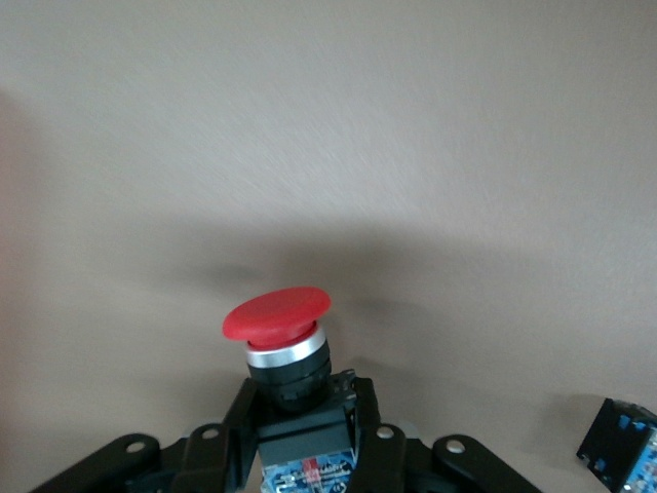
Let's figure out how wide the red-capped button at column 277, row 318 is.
3.7 cm

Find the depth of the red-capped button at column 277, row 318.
12.9 cm

